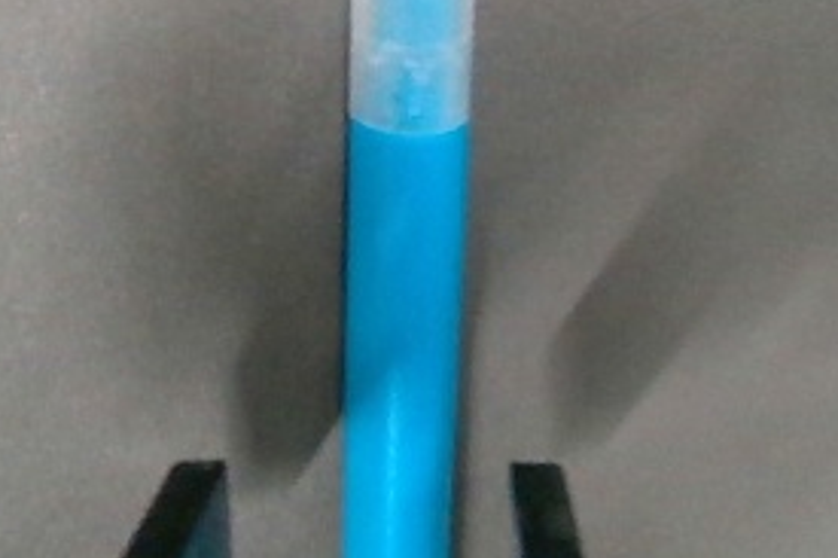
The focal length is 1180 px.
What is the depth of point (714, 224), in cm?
17.2
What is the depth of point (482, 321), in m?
0.170
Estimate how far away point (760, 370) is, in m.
0.182
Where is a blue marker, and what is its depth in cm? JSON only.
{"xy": [412, 339], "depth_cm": 15.5}
